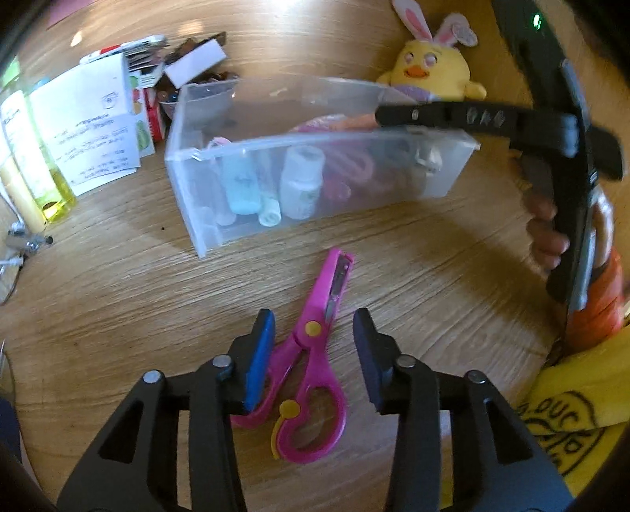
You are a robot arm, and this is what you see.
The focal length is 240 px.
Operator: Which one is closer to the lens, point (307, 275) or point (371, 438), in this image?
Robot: Point (371, 438)
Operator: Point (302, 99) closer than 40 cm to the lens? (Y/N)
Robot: Y
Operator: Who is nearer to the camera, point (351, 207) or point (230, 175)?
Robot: Point (230, 175)
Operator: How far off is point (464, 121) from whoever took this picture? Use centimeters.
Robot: Approx. 8.7 cm
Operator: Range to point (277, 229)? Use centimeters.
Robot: Approx. 17.2 cm
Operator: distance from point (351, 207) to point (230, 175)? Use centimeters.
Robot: Approx. 10.5 cm
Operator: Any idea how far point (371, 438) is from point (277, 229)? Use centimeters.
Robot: Approx. 14.9 cm
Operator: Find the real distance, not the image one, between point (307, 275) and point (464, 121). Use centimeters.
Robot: Approx. 12.8 cm
